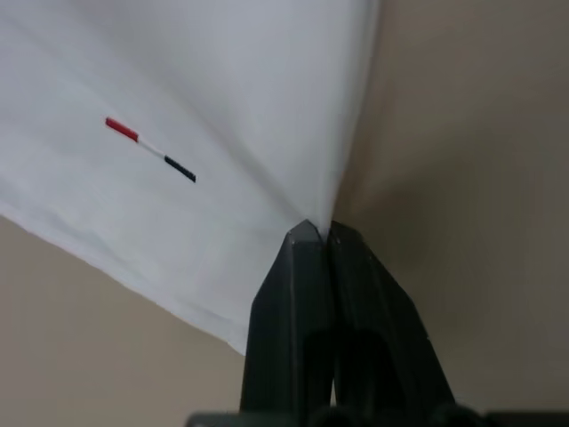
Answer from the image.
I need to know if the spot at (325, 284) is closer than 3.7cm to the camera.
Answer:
no
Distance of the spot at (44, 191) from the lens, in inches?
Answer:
5.3in
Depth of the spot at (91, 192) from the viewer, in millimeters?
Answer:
131mm
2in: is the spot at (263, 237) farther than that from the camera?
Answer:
yes
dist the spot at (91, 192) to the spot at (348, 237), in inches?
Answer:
4.0in
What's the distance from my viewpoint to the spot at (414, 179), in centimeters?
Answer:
9.5cm
